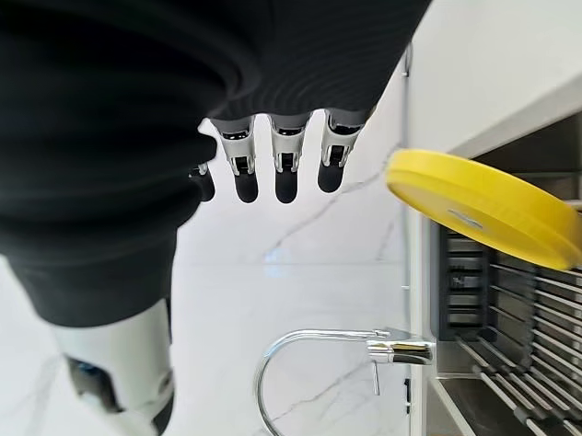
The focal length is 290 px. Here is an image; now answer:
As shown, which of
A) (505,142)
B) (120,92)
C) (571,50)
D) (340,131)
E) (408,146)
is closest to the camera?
(120,92)

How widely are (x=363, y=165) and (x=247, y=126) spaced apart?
519 millimetres

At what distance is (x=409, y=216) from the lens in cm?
61.4

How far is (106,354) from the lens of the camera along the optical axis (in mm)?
59

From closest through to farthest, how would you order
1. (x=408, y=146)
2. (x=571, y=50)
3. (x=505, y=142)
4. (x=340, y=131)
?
1. (x=340, y=131)
2. (x=571, y=50)
3. (x=505, y=142)
4. (x=408, y=146)

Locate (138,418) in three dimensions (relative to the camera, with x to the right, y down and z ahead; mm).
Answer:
(-37, 49, 67)

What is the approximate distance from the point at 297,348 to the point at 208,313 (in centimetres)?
22.7

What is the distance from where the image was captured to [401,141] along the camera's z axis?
61.6 cm

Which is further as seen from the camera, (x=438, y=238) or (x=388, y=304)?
(x=388, y=304)

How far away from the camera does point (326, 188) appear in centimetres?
20.8

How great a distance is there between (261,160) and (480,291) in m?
0.47

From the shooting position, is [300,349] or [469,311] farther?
[300,349]

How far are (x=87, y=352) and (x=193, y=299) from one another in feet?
2.21

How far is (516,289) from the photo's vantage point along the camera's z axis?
39.7 centimetres

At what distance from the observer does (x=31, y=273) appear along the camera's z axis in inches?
1.92

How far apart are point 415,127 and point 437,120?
0.362 ft

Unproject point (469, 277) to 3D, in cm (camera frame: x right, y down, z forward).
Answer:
(26.6, 9.0, 44.3)

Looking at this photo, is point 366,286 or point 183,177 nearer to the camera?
point 183,177

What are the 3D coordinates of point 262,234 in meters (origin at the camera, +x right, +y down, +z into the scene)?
(-0.065, 0.039, 0.658)

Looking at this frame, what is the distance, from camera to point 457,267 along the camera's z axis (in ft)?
1.46

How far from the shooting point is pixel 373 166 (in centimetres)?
62.4

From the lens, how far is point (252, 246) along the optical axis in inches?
26.04

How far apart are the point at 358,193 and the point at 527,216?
1.363 feet
